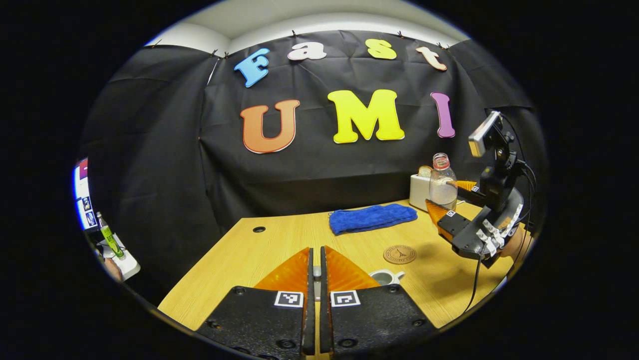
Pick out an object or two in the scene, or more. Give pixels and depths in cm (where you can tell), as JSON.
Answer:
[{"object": "blue towel", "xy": [372, 219], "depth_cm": 54.3}, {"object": "teapot lid", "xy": [316, 273]}, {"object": "white toaster", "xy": [417, 186], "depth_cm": 61.4}, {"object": "round brown coaster", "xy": [399, 254], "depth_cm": 34.6}, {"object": "white teapot", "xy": [384, 276]}, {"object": "bottle", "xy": [443, 182]}]

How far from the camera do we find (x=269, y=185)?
2.348ft

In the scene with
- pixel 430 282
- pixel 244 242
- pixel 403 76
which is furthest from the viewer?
pixel 403 76

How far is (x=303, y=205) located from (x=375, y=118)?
571mm

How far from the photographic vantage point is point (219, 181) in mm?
726

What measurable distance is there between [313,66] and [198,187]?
93.4 centimetres

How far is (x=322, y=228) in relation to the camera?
573 mm

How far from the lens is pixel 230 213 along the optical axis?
2.456 ft

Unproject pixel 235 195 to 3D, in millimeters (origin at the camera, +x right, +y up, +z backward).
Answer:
(-418, -79, -745)

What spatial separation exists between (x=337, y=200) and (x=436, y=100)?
0.82 metres

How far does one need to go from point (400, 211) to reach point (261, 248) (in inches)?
21.06

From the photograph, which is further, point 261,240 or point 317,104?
point 317,104

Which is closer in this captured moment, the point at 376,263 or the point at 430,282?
the point at 430,282

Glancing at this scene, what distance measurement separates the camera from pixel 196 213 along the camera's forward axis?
61.0 cm

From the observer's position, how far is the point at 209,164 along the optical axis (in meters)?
0.69

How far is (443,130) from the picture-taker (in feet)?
1.96

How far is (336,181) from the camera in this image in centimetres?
69.9

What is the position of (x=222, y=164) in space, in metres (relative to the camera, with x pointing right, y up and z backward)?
(-0.478, 0.100, -0.701)
